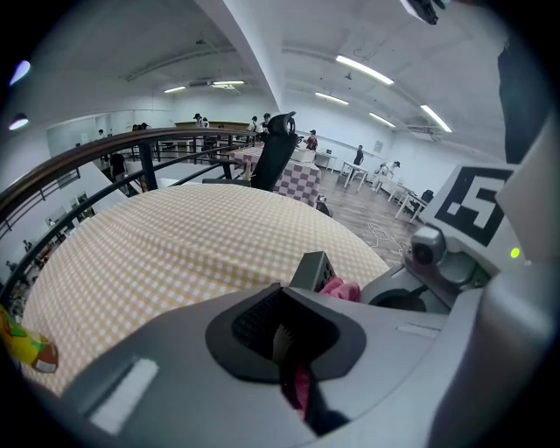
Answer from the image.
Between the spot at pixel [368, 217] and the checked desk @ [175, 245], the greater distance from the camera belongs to the spot at pixel [368, 217].
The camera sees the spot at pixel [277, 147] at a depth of 2.8 ft.
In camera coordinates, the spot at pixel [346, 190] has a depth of 12.9 ft.
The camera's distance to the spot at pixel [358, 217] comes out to 8.2 ft.
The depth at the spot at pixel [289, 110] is 16.5 ft.
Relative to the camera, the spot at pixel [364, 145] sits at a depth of 17.7 ft.
